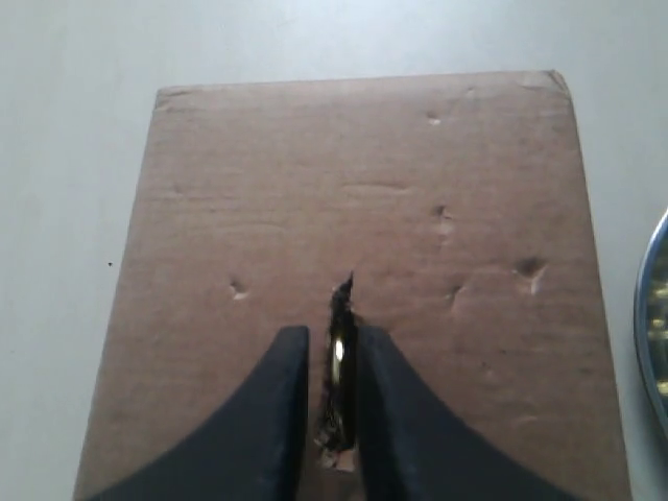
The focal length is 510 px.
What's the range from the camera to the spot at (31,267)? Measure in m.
Approximately 0.28 metres
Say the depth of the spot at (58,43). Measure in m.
Approximately 0.34 metres
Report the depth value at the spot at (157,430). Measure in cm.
Approximately 13 centimetres
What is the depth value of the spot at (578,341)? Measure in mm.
Approximately 125 millimetres
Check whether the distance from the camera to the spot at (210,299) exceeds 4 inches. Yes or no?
Yes
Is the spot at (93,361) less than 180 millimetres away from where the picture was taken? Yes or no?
No
